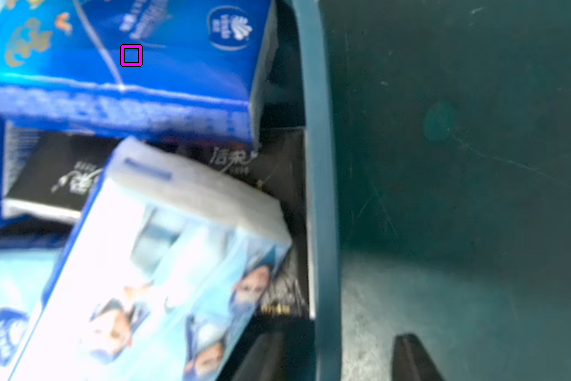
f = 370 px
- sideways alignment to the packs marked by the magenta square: Left by 2.1 in.
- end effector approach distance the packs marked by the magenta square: 1.6 in.
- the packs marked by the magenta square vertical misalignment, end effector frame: Up by 2.6 in.
